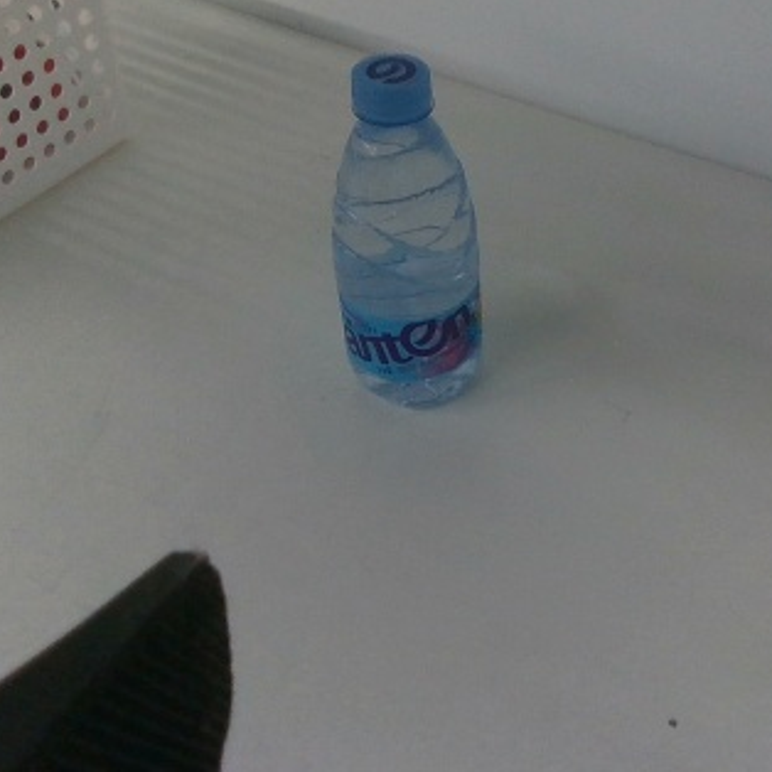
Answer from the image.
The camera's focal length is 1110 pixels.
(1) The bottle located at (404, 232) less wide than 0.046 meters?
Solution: No.
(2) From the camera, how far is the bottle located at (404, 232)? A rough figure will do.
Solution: About 46 centimeters.
